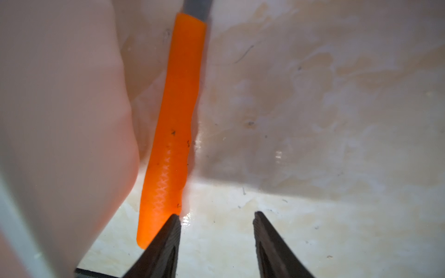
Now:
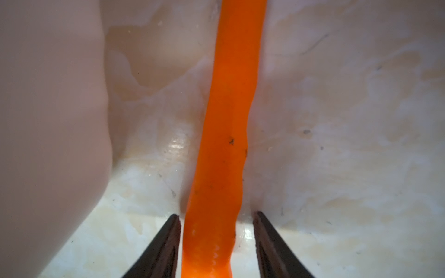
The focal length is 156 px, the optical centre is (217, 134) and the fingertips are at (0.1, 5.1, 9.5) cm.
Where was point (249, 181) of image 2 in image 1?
[212, 166]
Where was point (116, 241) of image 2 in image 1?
[120, 218]
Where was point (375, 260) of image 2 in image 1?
[333, 234]
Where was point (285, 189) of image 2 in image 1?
[242, 172]
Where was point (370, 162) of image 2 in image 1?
[309, 147]
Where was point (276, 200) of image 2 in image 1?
[237, 181]
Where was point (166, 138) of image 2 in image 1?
[143, 134]
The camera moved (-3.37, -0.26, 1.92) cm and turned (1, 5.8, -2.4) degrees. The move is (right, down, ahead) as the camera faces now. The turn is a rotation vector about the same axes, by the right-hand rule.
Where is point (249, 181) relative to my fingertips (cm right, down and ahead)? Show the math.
Same point in image 1: (212, 166)
Lens distortion: small
Without the rotation = (212, 166) rotated by (-1, -5.8, 2.4) degrees = (195, 169)
Shift in x = 195 - 249 = -54 px
Pixels from centre = 195 - 217 = -22 px
Depth = (focal length * move right - pixels from centre * move ahead) / shift = (156 * (-3.37) - (-22) * 1.92) / (-54) = (-525.72 - (-42.24)) / (-54) = -483.48 / (-54) = 9.0 cm
Right of the camera ~ 1.9 cm
Down from the camera ~ 2.5 cm
Offset = (right, down, depth) - fingertips = (1.9, 2.5, 9.0) - (0.1, 5.1, 9.5) = (1.8, -2.6, -0.5) cm
Between the fingers? no
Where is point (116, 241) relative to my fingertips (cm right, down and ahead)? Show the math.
Same point in image 1: (120, 218)
Lens distortion: small
Without the rotation = (120, 218) rotated by (-1, -5.8, 2.4) degrees = (91, 223)
Shift in x = 91 - 116 = -25 px
Pixels from centre = 91 - 217 = -126 px
Depth = (focal length * move right - pixels from centre * move ahead) / shift = (156 * (-3.37) - (-126) * 1.92) / (-25) = (-525.72 - (-241.92)) / (-25) = -283.8 / (-25) = 11.4 cm
Right of the camera ~ -7.4 cm
Down from the camera ~ 7.4 cm
Offset = (right, down, depth) - fingertips = (-7.4, 7.4, 11.4) - (0.1, 5.1, 9.5) = (-7.5, 2.3, 1.9) cm
Between the fingers? no
